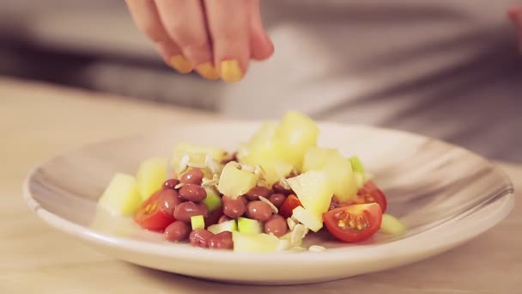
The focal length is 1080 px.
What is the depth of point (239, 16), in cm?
61.1
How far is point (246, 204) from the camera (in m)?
0.54
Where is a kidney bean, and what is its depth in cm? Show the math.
Location: (189, 211)
Endpoints: (174, 213), (207, 208)
Size in the image = sqrt((207 - 174)**2 + (213 - 208)**2) = 33 px
True size ~ 1.6 cm
Distance = focal length * true size / size in the image = 1080 * 1.6 / 33 = 52.4 cm
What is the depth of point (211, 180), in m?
0.55
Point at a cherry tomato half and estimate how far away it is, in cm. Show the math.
Location: (354, 222)
Endpoints: (325, 225), (381, 217)
Size in the image = sqrt((381 - 325)**2 + (225 - 217)**2) = 57 px
True size ~ 2.7 cm
Distance = focal length * true size / size in the image = 1080 * 2.7 / 57 = 51.2 cm
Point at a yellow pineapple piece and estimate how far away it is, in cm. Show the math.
Location: (297, 136)
Endpoints: (296, 168), (297, 112)
Size in the image = sqrt((297 - 296)**2 + (168 - 112)**2) = 56 px
True size ~ 3.1 cm
Distance = focal length * true size / size in the image = 1080 * 3.1 / 56 = 59.8 cm
